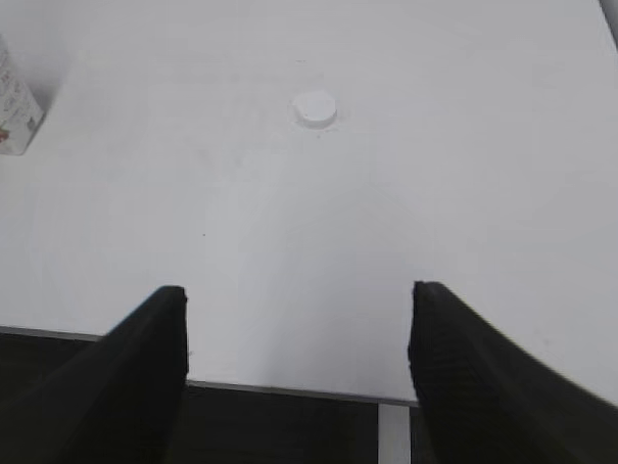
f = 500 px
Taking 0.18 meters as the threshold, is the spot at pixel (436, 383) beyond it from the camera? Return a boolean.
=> false
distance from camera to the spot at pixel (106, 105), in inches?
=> 18.3 inches
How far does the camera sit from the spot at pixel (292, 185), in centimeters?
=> 42.4 centimeters
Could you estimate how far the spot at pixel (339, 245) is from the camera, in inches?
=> 15.5 inches
